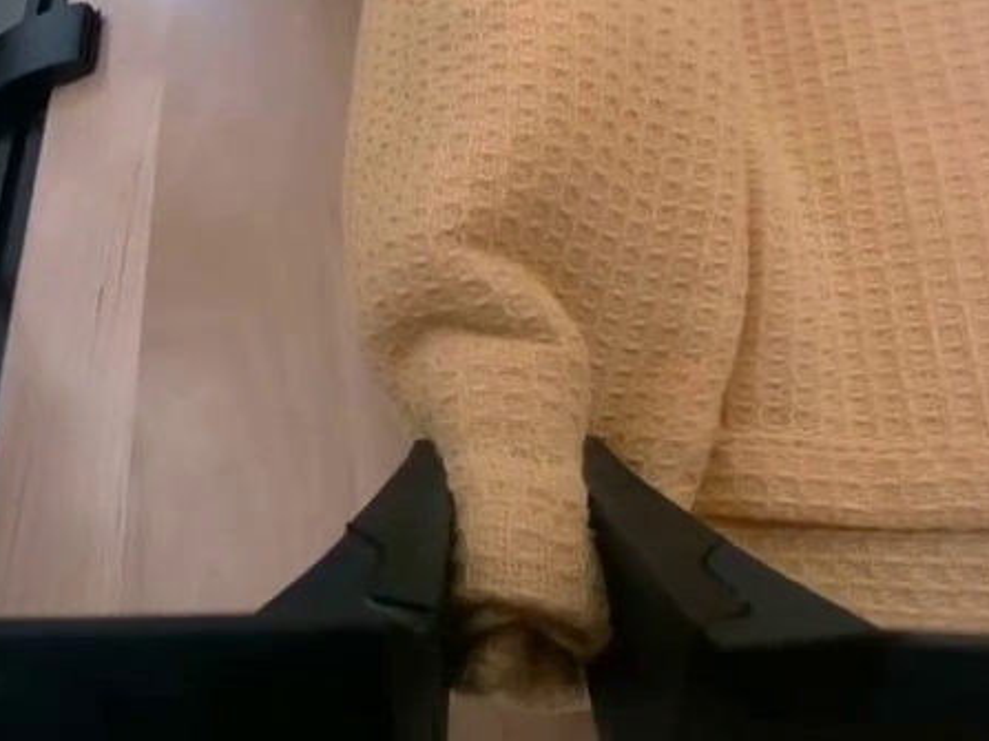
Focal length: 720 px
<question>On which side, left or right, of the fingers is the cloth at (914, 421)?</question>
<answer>Right</answer>
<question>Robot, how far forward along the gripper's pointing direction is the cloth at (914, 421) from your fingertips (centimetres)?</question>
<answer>About 0.5 centimetres</answer>
